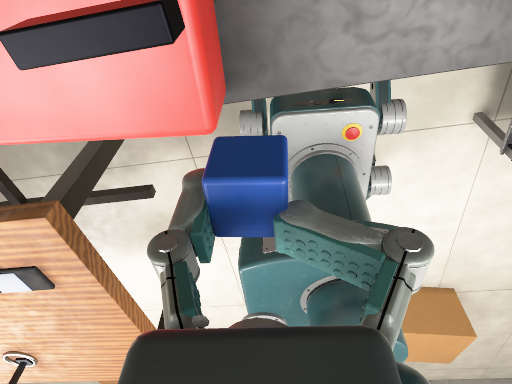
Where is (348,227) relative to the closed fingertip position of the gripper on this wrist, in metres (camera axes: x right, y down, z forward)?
(0.021, 0.009, -0.026)

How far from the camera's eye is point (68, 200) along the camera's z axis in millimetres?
710

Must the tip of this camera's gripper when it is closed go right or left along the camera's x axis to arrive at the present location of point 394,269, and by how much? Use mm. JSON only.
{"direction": "right", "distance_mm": 30}

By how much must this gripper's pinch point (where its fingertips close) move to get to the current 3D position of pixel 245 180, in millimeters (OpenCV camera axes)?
(-9, -5, -25)

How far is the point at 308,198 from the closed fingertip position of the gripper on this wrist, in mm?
595

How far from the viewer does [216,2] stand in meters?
0.324

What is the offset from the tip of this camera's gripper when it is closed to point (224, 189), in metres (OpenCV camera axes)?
(-0.015, -0.002, -0.023)

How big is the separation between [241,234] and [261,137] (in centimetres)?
3.4

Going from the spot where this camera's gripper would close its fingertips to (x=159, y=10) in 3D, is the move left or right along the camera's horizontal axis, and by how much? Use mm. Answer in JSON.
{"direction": "left", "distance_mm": 52}

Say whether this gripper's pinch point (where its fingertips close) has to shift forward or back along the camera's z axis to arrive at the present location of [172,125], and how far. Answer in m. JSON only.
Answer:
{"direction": "forward", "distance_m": 0.184}

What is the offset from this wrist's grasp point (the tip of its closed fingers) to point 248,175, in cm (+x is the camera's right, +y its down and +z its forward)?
(-0.8, -0.6, -2.4)

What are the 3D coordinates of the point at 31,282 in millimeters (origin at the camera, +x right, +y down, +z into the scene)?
(-498, 201, 721)

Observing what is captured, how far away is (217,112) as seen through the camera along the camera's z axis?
31.4cm

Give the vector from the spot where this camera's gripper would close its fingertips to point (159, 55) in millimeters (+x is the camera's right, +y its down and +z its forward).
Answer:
(-83, -112, 142)

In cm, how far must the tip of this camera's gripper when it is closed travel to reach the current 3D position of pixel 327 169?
65.0

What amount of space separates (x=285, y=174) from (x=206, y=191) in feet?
0.080

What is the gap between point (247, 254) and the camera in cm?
53.7

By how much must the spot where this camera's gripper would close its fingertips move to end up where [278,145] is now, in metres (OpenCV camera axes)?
(0.002, -0.017, -0.013)

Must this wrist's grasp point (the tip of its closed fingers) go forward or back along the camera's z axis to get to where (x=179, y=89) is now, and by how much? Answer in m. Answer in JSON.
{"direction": "forward", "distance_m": 0.160}

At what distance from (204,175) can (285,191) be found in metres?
0.025
